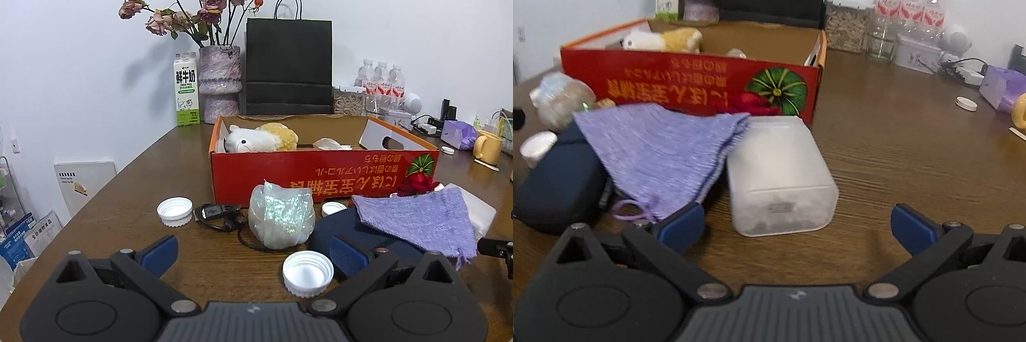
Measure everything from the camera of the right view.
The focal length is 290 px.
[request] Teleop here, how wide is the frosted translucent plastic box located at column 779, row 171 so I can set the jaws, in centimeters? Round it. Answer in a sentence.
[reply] The span of the frosted translucent plastic box located at column 779, row 171 from edge to edge is 6 cm.
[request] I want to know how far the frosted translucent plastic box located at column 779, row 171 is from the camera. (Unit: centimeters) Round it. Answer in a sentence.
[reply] Measured from the camera, the frosted translucent plastic box located at column 779, row 171 is 17 cm away.
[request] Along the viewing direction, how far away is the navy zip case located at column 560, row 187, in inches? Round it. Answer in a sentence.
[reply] The z-distance from the camera to the navy zip case located at column 560, row 187 is 6 in.
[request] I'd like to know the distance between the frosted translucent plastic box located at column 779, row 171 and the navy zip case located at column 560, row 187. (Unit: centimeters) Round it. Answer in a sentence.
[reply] A straight line from the frosted translucent plastic box located at column 779, row 171 to the navy zip case located at column 560, row 187 would be 15 cm long.
